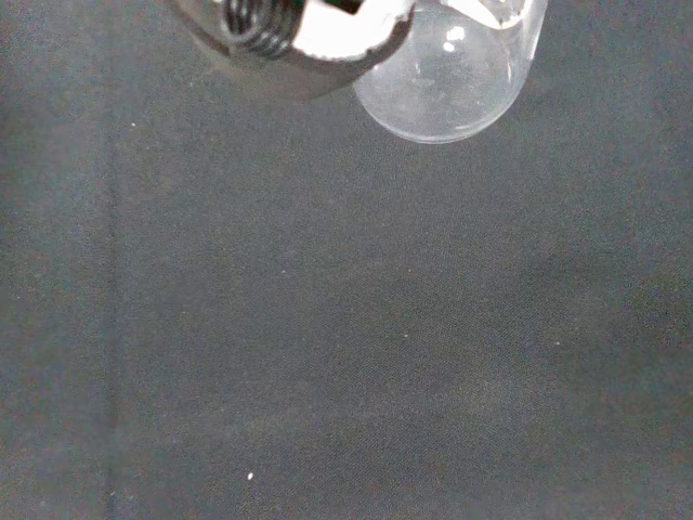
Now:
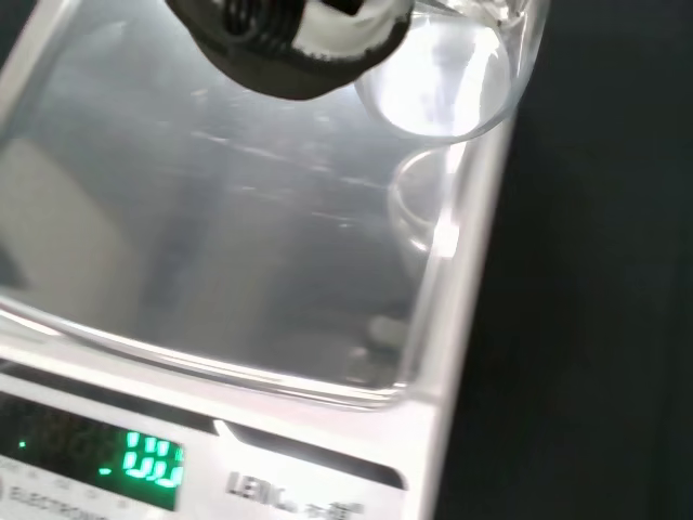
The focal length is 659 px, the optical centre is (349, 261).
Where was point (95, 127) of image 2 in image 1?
out of view
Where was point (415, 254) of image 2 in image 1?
out of view
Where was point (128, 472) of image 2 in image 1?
out of view
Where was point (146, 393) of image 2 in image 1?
out of view
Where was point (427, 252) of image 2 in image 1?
out of view
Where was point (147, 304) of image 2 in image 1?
out of view
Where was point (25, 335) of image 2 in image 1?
out of view
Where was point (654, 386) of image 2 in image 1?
[102, 171]
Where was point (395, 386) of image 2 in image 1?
out of view
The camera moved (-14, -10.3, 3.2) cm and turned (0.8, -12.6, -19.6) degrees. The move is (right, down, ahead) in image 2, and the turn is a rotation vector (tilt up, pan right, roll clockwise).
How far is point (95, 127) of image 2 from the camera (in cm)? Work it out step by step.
Same point in image 1: out of view, so can't triangulate
Estimated depth ≈ 25.3 cm
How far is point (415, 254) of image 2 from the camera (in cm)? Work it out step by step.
Same point in image 1: out of view, so can't triangulate
Estimated depth ≈ 21.4 cm
